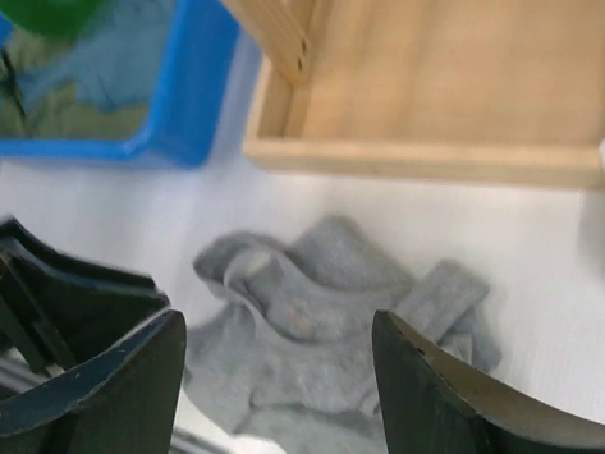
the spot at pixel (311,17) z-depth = 55.4cm
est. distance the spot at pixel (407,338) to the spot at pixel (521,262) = 33.3cm
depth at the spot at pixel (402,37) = 50.7cm
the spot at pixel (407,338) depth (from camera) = 11.7cm
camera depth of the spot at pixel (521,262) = 41.2cm
